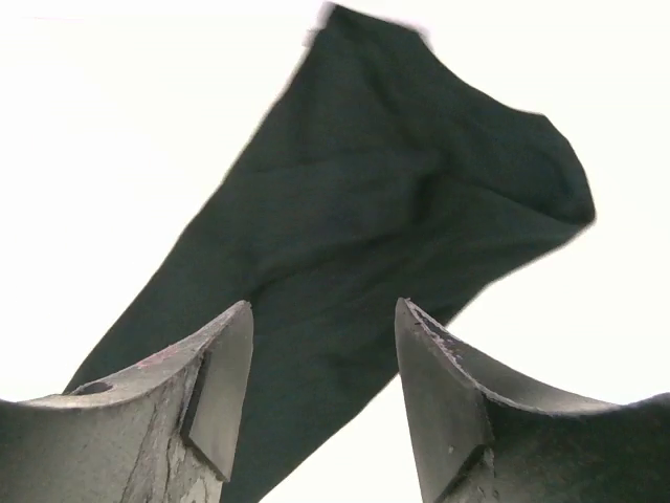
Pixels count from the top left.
What is the distance between the camera and the spot at pixel (355, 458)?
13.5 inches.
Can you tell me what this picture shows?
A wrist camera view shows a crumpled dark green or blackish cloth lying on a plain white surface, with two grey gripper fingers at the bottom of the frame.
Depth reading at the spot at pixel (307, 177)?
15.2 inches.
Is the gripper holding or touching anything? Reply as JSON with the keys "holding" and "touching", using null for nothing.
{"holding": null, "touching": null}
From the camera, how far is the spot at pixel (61, 290)?
19.1 inches.
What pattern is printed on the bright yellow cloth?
The cloth is not yellow but a very dark green or black, and it looks plain with no print.
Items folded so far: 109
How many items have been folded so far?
109 items
How far are the spot at pixel (123, 146) and the point @ (386, 210) from each other?
13.0 inches.
